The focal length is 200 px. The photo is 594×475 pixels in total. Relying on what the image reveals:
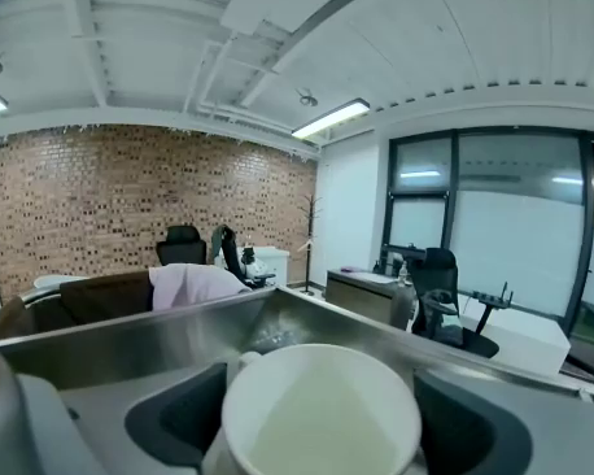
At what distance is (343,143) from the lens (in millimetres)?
3369

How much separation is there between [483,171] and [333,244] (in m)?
2.50

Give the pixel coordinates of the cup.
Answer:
(322, 441)

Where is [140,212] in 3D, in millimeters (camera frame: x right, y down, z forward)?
(-2195, -426, 2451)

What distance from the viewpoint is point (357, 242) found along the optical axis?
3.00m

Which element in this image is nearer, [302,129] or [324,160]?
[302,129]

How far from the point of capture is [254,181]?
3334mm

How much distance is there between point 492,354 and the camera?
0.77 metres

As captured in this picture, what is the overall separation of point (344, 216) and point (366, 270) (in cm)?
140.2

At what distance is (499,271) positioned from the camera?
1592 mm

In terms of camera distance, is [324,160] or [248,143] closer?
[248,143]

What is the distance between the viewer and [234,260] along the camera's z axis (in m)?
2.23

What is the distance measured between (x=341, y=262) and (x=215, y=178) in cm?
243.5

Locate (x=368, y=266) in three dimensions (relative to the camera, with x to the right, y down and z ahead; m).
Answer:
(1.077, 0.421, 2.787)

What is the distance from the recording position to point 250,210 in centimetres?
333.1

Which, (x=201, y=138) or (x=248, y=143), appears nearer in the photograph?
(x=201, y=138)

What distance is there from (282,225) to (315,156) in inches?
59.27

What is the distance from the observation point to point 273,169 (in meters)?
3.50
